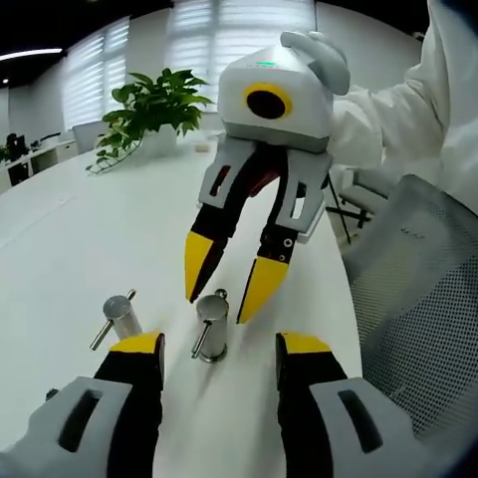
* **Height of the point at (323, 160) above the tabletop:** 14.6 cm
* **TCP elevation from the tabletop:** 5.4 cm
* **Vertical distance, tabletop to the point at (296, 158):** 14.3 cm
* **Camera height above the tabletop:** 16.9 cm
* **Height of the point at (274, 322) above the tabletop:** 0.0 cm
